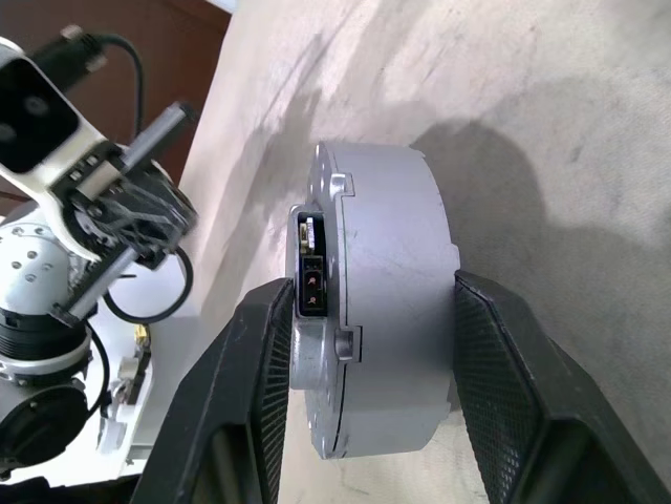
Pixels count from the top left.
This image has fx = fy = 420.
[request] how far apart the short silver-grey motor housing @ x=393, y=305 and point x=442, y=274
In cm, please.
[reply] 1.3 centimetres.
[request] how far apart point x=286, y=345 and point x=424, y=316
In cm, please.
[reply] 2.9 centimetres.
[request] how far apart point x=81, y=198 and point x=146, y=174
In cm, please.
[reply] 2.8 centimetres.
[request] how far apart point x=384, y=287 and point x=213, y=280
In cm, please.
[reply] 32.3 centimetres.
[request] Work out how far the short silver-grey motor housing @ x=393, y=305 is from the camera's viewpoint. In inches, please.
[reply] 3.4 inches.
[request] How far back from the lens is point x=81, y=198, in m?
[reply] 0.177 metres.
